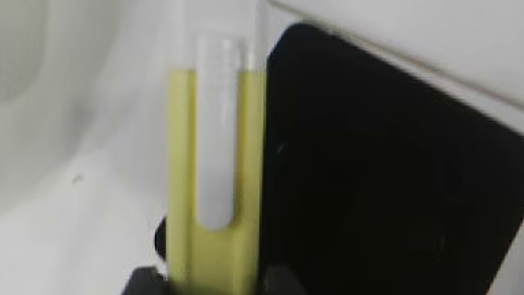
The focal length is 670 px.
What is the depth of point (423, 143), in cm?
17.4
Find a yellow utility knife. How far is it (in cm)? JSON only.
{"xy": [218, 65], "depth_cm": 9.9}
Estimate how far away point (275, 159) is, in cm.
17.7
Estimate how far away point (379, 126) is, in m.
0.18
